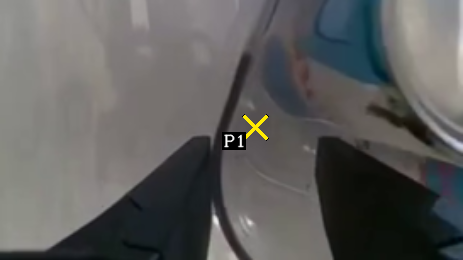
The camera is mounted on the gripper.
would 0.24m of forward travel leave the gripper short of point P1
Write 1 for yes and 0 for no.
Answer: 0
